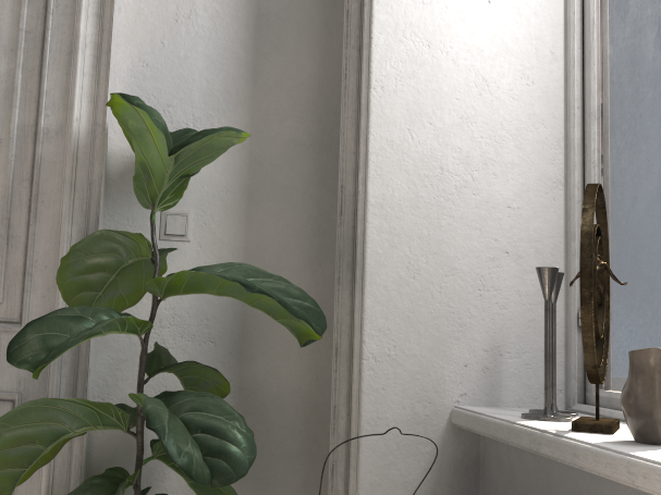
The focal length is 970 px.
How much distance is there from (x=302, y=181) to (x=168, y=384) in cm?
63

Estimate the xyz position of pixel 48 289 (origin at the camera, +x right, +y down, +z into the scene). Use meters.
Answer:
(-0.72, 0.11, 2.43)

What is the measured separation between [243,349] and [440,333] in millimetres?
554

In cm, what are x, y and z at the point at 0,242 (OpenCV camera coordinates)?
(-87, -1, 250)

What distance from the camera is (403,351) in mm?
2166

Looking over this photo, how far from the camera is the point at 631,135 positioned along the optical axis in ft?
6.72

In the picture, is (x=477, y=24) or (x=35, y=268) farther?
(x=35, y=268)

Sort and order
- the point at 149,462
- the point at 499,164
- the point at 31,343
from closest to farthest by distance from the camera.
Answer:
1. the point at 31,343
2. the point at 499,164
3. the point at 149,462

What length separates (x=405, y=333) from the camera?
2.17 meters

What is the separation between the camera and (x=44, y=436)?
2.14 metres

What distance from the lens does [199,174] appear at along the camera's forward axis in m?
2.49

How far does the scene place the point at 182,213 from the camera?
2475 mm

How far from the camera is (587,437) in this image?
155cm

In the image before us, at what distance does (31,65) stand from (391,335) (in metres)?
1.22

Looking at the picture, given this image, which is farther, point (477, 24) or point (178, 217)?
point (178, 217)

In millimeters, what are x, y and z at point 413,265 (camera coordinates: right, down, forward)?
(183, 40, 2185)

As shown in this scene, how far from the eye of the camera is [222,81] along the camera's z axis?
253 centimetres

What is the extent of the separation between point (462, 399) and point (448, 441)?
9 centimetres

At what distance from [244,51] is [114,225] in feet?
1.89

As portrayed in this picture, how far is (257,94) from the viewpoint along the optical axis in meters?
2.54

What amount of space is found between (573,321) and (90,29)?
1.41 meters

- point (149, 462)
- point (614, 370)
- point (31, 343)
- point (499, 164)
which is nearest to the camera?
point (31, 343)
